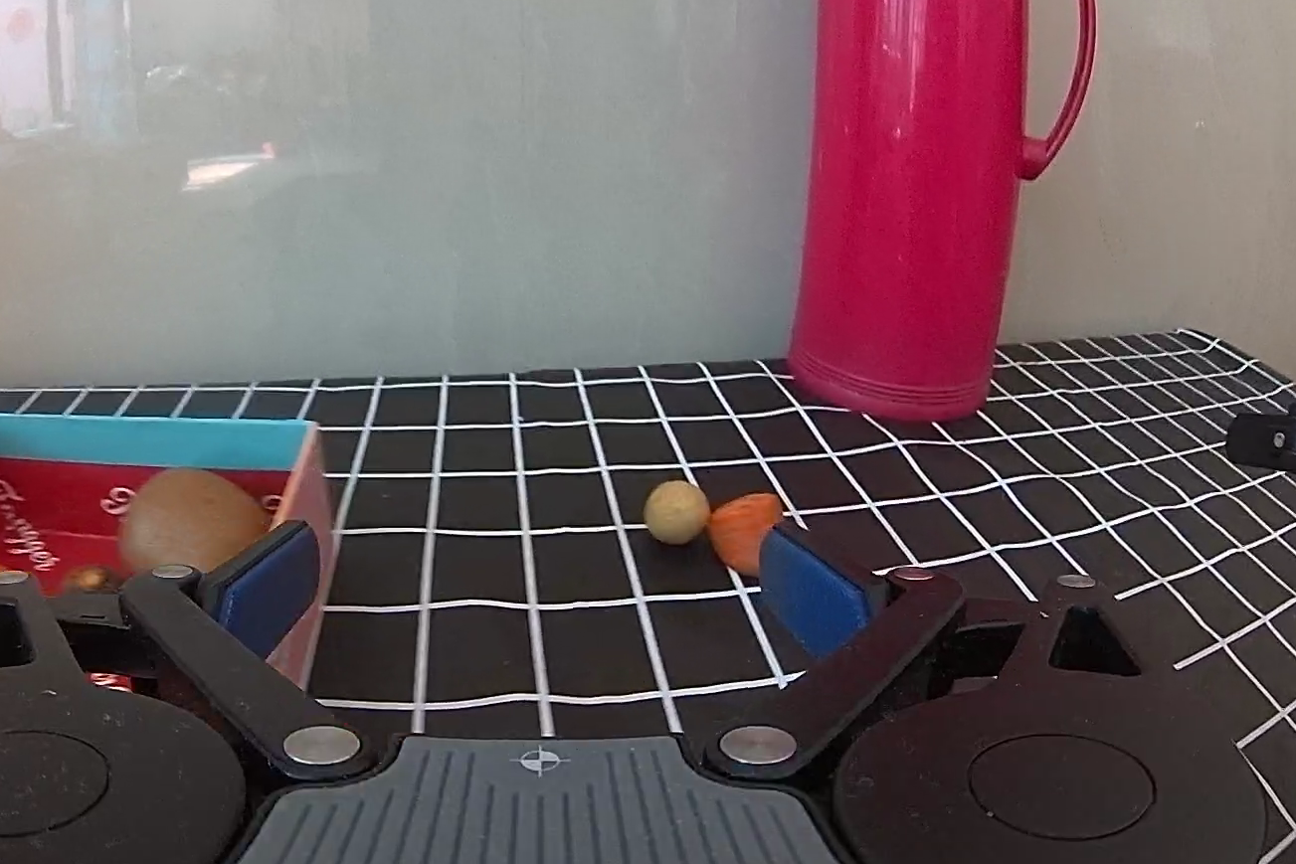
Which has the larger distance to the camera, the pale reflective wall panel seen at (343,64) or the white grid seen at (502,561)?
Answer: pale reflective wall panel
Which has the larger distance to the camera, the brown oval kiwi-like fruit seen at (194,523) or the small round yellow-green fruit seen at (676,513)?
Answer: small round yellow-green fruit
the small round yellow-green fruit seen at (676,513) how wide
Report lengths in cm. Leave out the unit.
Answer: 2.6
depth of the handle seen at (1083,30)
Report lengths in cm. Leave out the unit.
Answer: 31.1
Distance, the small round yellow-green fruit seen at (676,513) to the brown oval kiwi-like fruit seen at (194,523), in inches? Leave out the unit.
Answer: 7.0
